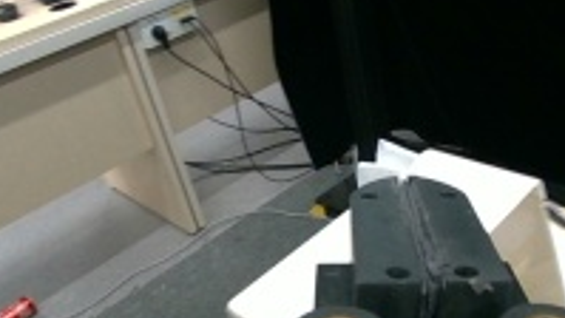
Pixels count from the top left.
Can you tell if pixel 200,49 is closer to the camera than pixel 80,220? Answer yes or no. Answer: Yes.
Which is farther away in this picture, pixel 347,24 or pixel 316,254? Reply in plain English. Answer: Pixel 347,24 sits farther back.
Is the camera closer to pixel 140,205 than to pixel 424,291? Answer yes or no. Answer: No.
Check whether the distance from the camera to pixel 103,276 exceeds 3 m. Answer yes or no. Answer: No.
